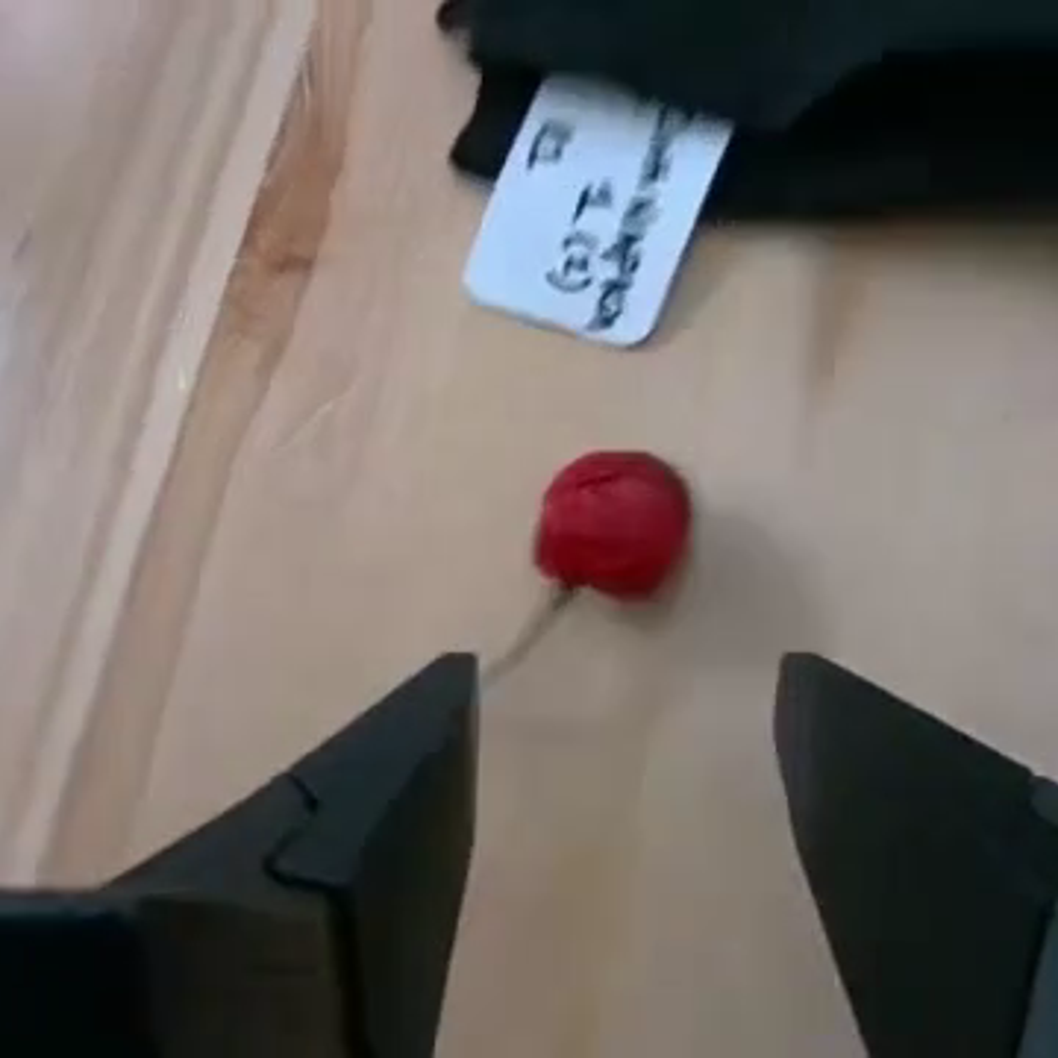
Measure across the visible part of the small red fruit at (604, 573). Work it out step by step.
True size ≈ 1.9 cm
Opposite edges: (532, 552), (661, 590)
Apparent size = √((661 − 532)² + (590 − 552)²) = 134 px
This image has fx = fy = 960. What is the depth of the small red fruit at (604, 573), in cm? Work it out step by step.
Distance from the camera = focal length × true size ÷ apparent size = 960 × 1.9 ÷ 134 = 13.6 cm
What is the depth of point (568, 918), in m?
0.136
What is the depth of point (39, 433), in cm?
17.2
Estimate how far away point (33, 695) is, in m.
0.157
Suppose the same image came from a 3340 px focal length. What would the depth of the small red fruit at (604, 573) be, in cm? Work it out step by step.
Distance from the camera = focal length × true size ÷ apparent size = 3340 × 1.9 ÷ 134 = 47.4 cm
